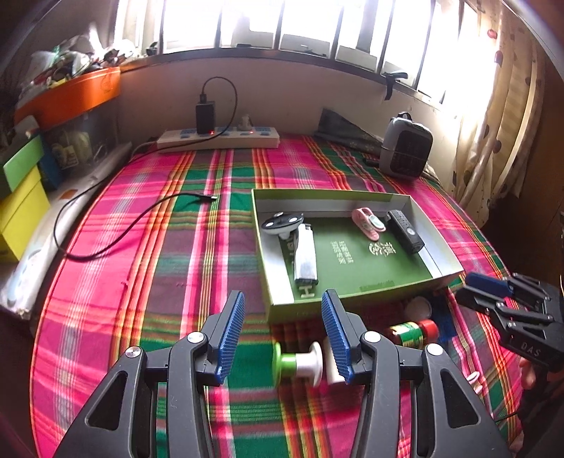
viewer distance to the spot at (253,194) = 24.6 cm
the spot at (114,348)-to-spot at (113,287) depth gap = 3.9 cm
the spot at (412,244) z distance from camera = 23.3 cm
